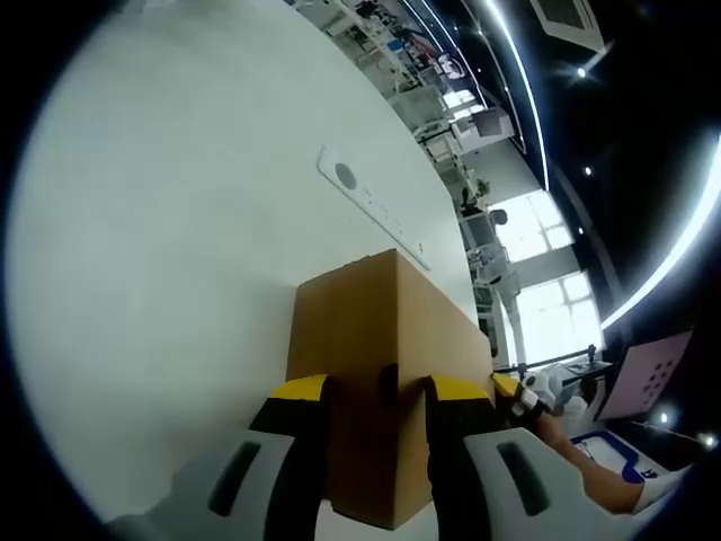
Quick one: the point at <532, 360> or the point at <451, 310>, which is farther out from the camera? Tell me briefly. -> Farther: the point at <532, 360>
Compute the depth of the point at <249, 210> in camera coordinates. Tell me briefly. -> Approximately 0.167 metres.
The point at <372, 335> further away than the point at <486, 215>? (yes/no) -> No
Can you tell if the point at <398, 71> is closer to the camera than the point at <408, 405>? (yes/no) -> No
